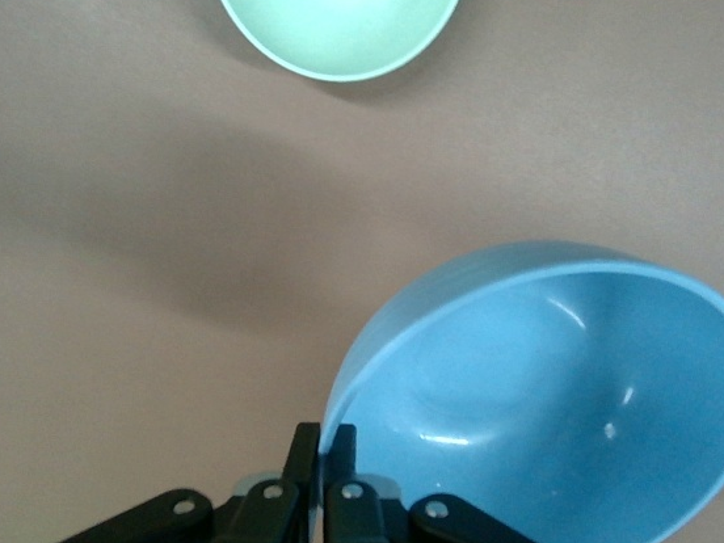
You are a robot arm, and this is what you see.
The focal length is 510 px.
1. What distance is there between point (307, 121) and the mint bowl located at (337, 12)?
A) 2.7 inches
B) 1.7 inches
A) 2.7 inches
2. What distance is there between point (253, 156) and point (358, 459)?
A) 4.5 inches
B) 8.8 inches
B) 8.8 inches
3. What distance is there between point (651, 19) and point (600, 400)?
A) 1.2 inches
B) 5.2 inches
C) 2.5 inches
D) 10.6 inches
D) 10.6 inches
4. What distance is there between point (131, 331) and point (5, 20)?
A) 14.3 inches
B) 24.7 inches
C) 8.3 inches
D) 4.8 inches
C) 8.3 inches
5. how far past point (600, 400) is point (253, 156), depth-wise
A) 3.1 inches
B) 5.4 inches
B) 5.4 inches
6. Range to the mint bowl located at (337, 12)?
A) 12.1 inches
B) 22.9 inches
A) 12.1 inches
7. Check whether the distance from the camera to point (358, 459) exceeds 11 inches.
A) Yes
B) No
B) No
